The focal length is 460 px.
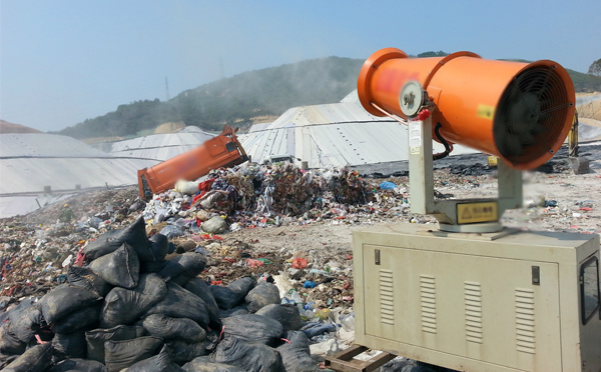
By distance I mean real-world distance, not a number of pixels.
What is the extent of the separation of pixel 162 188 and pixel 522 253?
36.5ft

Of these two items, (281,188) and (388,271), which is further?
(281,188)

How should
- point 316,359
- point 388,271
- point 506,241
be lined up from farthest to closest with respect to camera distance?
point 316,359, point 388,271, point 506,241

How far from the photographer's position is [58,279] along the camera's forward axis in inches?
198

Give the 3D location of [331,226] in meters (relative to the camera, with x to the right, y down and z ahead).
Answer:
(0.62, 0.83, 9.31)

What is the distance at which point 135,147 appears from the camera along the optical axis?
106 feet

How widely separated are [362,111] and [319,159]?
24.1 ft

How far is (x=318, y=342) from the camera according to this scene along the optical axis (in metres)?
3.63

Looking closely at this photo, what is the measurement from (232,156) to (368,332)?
32.2 feet

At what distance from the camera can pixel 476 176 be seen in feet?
52.0

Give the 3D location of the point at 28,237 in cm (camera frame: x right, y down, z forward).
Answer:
(-561, 106, 943)

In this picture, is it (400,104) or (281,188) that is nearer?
(400,104)

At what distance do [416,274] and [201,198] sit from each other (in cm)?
824

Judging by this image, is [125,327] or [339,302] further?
[339,302]

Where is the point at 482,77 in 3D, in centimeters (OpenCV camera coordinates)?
(90, -54, 227)

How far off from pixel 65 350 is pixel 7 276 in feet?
16.1

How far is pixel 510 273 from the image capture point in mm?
2195

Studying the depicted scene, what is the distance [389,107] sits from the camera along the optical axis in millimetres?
2984

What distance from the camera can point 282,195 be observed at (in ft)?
35.2

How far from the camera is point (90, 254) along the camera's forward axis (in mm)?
3426

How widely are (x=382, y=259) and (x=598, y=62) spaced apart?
62.3 meters

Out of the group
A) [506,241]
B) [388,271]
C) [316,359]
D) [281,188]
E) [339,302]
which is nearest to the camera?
[506,241]

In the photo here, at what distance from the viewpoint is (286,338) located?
3.33 meters
